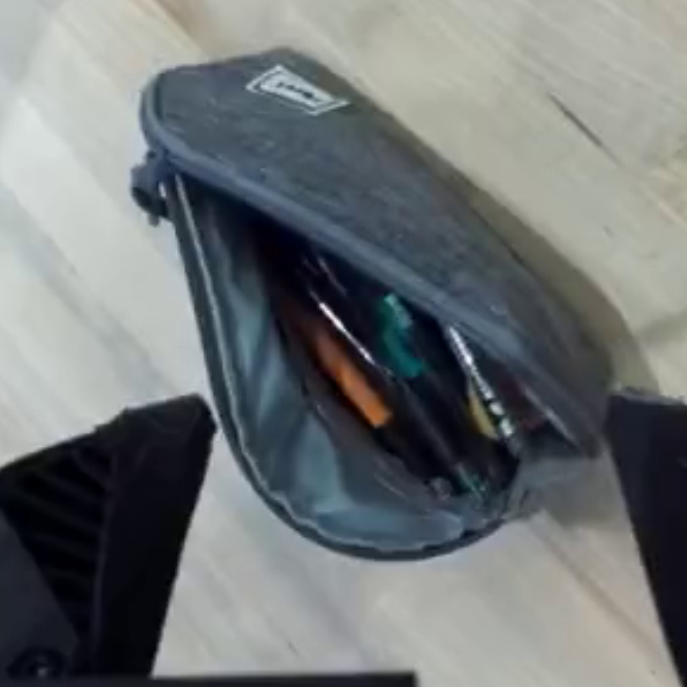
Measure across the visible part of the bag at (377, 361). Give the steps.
True size ~ 21.1 cm
Edge pixels: (144, 97), (513, 515)
Size in the image = sqrt((513 - 144)**2 + (515 - 97)**2) = 558 px
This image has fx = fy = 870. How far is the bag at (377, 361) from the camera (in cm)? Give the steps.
Distance from the camera = focal length * true size / size in the image = 870 * 21.1 / 558 = 32.9 cm
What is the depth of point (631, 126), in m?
0.333
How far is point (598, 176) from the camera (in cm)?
34.0
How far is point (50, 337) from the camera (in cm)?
47.8
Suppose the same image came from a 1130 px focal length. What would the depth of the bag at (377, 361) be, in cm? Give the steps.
Distance from the camera = focal length * true size / size in the image = 1130 * 21.1 / 558 = 42.7 cm
